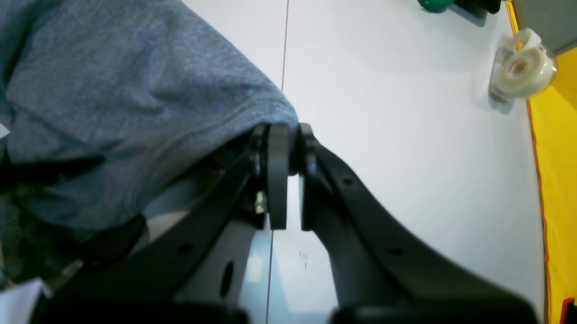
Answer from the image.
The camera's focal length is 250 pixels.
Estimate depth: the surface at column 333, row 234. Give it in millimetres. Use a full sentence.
The surface at column 333, row 234 is at a depth of 79 mm.

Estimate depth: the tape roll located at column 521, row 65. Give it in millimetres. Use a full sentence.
The tape roll located at column 521, row 65 is at a depth of 316 mm.

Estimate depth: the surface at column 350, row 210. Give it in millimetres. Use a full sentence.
The surface at column 350, row 210 is at a depth of 69 mm.

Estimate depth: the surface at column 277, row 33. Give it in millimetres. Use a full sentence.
The surface at column 277, row 33 is at a depth of 282 mm.

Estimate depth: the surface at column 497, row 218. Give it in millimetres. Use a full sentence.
The surface at column 497, row 218 is at a depth of 315 mm.

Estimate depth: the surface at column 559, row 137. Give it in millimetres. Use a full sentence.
The surface at column 559, row 137 is at a depth of 360 mm.

